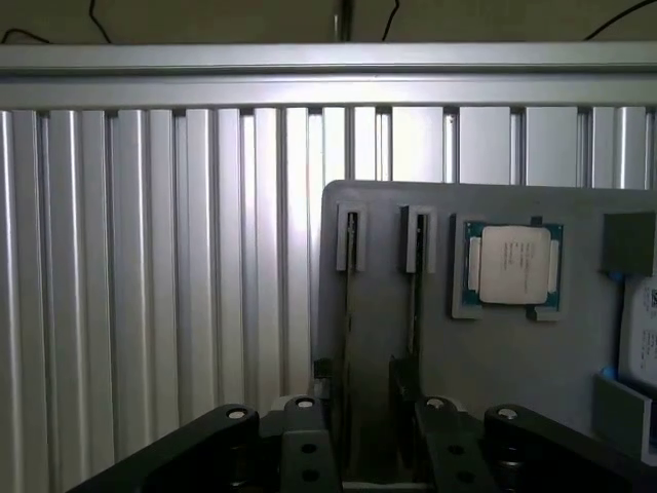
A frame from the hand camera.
teleop here, will the square processor at (511, 266) fit between the pads at 100 mm open?
Answer: yes
